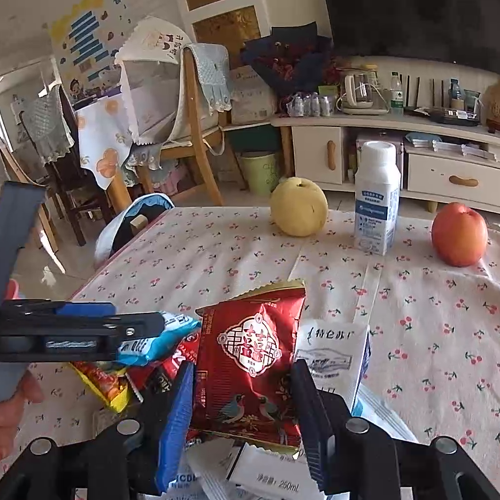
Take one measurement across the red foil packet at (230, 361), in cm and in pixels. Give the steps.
Real span ≈ 3.7 cm
Endpoints: (197, 360), (291, 363)
Span in pixels = √((291 − 197)² + (363 − 360)²) = 94 px
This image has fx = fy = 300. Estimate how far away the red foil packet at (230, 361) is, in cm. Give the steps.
Distance = focal length × real span ÷ span in pixels = 300 × 3.7 ÷ 94 = 11.8 cm
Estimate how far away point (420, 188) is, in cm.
115.7
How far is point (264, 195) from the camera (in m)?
1.64
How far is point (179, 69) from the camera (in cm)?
111.2
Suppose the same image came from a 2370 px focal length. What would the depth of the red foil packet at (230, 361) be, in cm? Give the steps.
Distance = focal length × real span ÷ span in pixels = 2370 × 3.7 ÷ 94 = 93.3 cm
